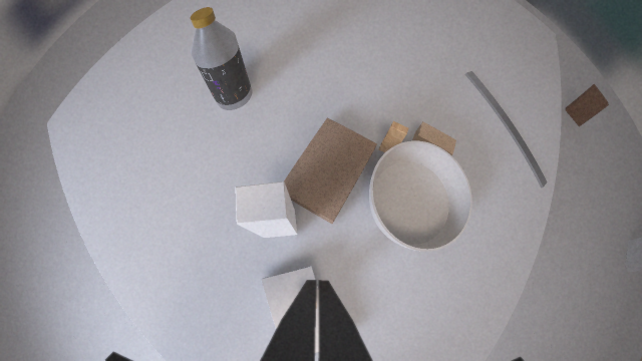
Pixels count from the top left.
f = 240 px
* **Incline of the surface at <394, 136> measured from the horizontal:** 90 degrees
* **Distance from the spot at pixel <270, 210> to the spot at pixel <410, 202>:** 0.214 meters
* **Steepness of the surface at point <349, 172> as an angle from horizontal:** 0 degrees
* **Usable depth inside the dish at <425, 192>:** 0.045 meters
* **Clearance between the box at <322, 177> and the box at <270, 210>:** 0.009 meters
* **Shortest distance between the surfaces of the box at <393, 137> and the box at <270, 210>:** 0.153 meters
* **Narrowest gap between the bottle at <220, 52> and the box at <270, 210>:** 0.182 meters
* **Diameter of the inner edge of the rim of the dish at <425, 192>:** 0.140 meters
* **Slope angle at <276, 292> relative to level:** 0 degrees
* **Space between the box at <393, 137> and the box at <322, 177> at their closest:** 0.006 meters
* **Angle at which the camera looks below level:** 71 degrees
